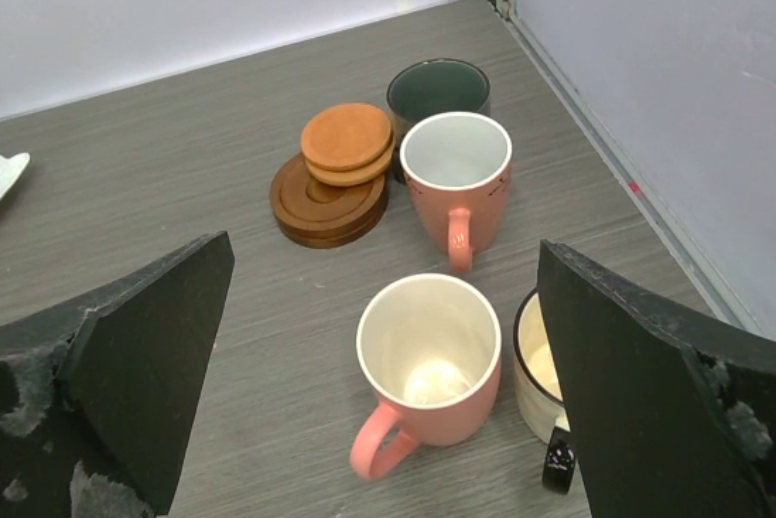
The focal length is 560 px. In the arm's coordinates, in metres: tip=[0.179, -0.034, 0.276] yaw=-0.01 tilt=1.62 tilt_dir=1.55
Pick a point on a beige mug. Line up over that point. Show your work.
Beige mug: at (537, 392)
Spot straight below the gripper: (460, 505)
Gap right in the image ≈ 0.053 m
Gap up in the image ≈ 0.039 m
Image right, in the arm's axes = (cos(yaw), sin(yaw)) = (cos(-0.01), sin(-0.01)) = (1.000, -0.010)
Image up, in the arm's axes = (-sin(yaw), cos(yaw)) = (0.010, 1.000)
Move = gap right × image right + gap up × image up = 0.053 × (1.000, -0.010) + 0.039 × (0.010, 1.000) = (0.053, 0.038) m
New position = tip + move = (0.179, -0.034) + (0.053, 0.038) = (0.232, 0.004) m
Length of the move = √(0.053² + 0.038²) = 0.065 m
Lined up to begin with (within 0.02 m)? 0.065 ≥ 0.02, so no
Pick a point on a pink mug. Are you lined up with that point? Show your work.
Pink mug: at (427, 331)
Spot straight below the gripper: (460, 505)
Gap right in the image ≈ -0.010 m
Gap up in the image ≈ 0.090 m
Image right, in the arm's axes = (cos(yaw), sin(yaw)) = (cos(-0.01), sin(-0.01)) = (1.000, -0.010)
Image up, in the arm's axes = (-sin(yaw), cos(yaw)) = (0.010, 1.000)
Move = gap right × image right + gap up × image up = -0.010 × (1.000, -0.010) + 0.090 × (0.010, 1.000) = (-0.009, 0.090) m
New position = tip + move = (0.179, -0.034) + (-0.009, 0.090) = (0.170, 0.056) m
Length of the move = √((-0.009)² + 0.090²) = 0.090 m
Lined up (within 0.02 m)? 0.090 ≥ 0.02, so no
